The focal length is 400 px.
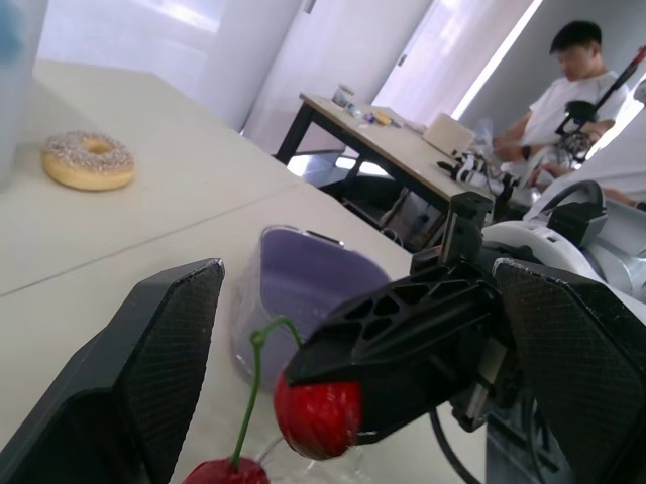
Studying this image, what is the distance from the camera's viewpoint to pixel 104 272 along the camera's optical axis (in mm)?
330

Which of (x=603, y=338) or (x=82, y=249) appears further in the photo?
(x=82, y=249)

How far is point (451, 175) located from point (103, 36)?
3.920 feet

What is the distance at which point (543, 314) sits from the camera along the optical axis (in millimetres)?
81

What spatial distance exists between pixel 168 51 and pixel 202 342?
1.015m

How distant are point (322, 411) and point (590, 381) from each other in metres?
0.061

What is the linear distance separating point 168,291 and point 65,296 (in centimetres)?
27.9

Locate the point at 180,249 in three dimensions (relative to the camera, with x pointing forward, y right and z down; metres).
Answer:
(0.400, -0.146, 0.008)

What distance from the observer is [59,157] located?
0.386 metres

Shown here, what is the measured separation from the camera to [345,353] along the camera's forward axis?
106 millimetres

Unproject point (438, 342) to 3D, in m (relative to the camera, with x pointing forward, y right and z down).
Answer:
(0.113, 0.033, 0.029)

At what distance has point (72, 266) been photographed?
31.9 cm

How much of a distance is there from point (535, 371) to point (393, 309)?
0.043 m

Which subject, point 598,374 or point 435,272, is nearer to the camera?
point 598,374

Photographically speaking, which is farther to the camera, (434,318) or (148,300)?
(434,318)

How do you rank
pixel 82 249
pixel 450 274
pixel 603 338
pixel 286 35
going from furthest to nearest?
pixel 286 35 → pixel 82 249 → pixel 450 274 → pixel 603 338

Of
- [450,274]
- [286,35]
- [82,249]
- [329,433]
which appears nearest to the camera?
[329,433]

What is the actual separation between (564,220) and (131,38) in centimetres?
92.6

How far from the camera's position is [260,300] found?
28.3 cm

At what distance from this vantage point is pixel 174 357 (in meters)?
0.071

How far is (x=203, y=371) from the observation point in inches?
3.45

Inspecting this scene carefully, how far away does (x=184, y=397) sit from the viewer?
7.6cm

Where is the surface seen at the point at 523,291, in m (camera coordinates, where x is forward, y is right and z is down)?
(0.090, 0.045, 0.012)
